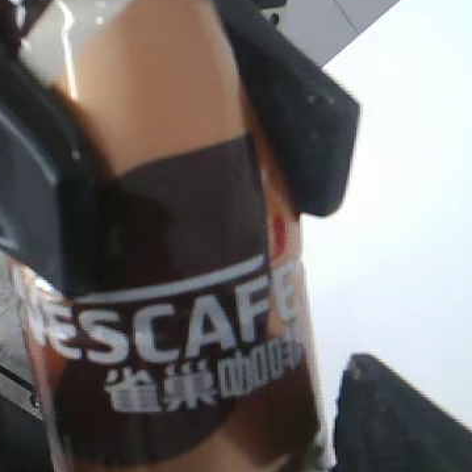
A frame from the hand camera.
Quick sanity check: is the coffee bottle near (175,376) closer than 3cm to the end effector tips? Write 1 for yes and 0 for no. 1
